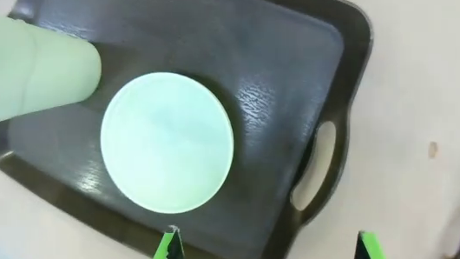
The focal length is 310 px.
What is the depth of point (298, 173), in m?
0.289
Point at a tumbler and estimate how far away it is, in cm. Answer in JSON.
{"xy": [36, 79], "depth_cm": 18.2}
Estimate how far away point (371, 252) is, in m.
0.117
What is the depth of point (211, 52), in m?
0.277
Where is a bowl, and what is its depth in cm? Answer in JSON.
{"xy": [167, 142], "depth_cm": 24.5}
